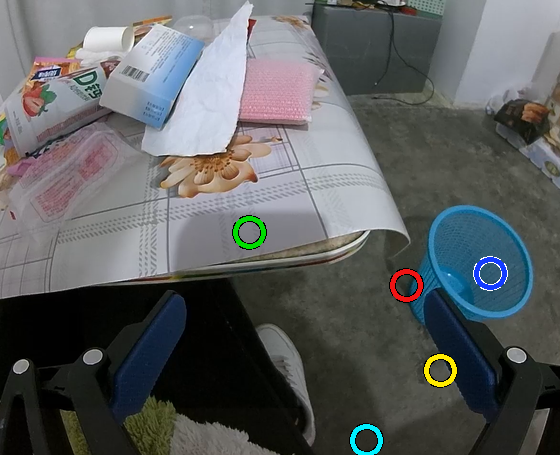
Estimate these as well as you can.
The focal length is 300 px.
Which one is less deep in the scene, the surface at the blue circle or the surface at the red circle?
The surface at the blue circle
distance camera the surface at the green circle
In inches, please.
~8.0 inches
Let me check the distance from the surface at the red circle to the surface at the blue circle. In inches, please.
~8.4 inches
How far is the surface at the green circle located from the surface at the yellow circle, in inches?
~23.7 inches
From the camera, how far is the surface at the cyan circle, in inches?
~18.5 inches
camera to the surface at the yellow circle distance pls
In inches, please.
~21.3 inches
